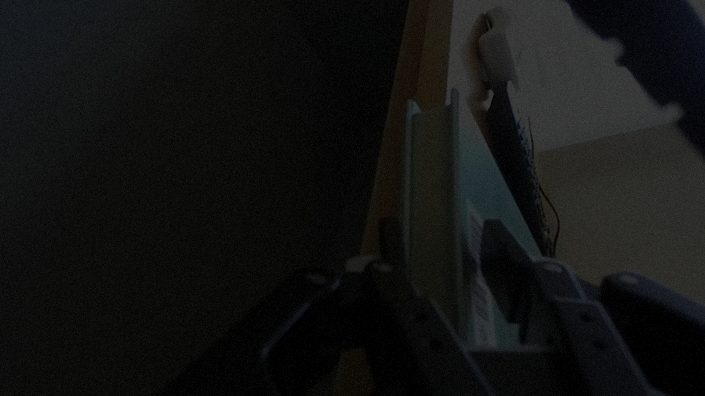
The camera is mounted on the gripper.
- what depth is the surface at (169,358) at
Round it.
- approximately 34 cm
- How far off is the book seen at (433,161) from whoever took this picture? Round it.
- approximately 18 cm
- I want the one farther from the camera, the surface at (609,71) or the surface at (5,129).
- the surface at (609,71)
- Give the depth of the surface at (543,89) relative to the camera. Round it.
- approximately 87 cm
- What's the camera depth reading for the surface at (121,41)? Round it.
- approximately 35 cm
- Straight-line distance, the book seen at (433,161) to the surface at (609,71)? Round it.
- approximately 80 cm
